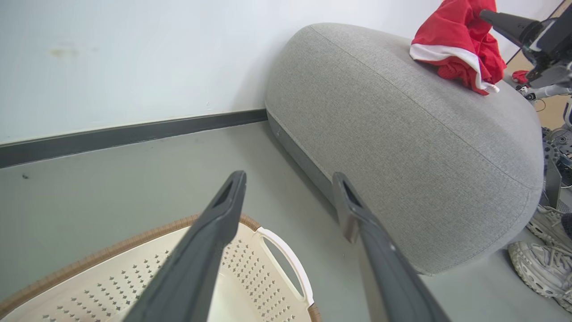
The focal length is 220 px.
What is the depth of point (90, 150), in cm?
41.4
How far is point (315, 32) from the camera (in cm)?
42.1
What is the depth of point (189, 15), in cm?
35.8
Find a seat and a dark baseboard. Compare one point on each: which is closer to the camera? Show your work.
Seat: pixel (402, 157), depth: about 33.7 cm
Dark baseboard: pixel (125, 136), depth: about 44.3 cm
Comparison: 33.7 < 44.3
Answer: seat
